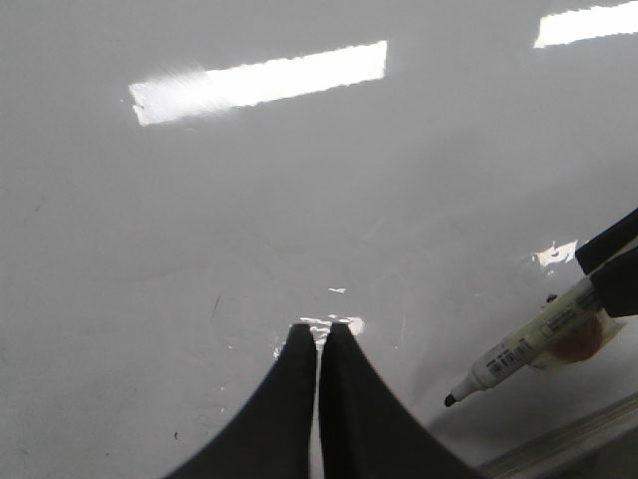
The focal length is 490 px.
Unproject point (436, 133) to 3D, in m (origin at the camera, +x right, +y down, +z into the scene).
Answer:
(0.077, -0.057, 0.326)

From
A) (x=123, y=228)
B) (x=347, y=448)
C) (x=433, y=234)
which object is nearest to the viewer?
(x=347, y=448)

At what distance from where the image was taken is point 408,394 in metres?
0.28

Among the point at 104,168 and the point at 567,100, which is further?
the point at 567,100

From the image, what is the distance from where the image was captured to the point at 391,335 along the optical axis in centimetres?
28.4

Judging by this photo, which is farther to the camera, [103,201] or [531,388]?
[531,388]

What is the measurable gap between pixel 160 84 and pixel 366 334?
0.18m

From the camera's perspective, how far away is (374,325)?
0.926 ft

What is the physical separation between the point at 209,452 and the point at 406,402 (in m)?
0.23

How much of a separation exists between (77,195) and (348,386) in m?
0.22

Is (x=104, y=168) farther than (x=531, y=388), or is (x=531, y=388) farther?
(x=531, y=388)

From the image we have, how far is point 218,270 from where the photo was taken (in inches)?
10.42

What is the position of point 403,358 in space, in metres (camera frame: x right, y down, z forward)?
(0.048, 0.080, 0.282)

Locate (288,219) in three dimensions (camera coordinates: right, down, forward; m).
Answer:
(-0.018, 0.000, 0.283)

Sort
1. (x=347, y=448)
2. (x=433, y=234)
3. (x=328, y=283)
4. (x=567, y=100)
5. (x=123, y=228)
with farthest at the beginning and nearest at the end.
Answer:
(x=567, y=100) → (x=433, y=234) → (x=328, y=283) → (x=123, y=228) → (x=347, y=448)

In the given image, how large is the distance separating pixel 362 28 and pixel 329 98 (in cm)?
5.9

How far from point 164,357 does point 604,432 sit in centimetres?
26.2

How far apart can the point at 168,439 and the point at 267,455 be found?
20.1cm

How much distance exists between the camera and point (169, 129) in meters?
0.28

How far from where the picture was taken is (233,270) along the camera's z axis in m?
0.27

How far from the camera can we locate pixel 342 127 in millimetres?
307

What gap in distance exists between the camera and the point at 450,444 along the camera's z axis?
0.28 m

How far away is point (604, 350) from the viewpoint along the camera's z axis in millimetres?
321
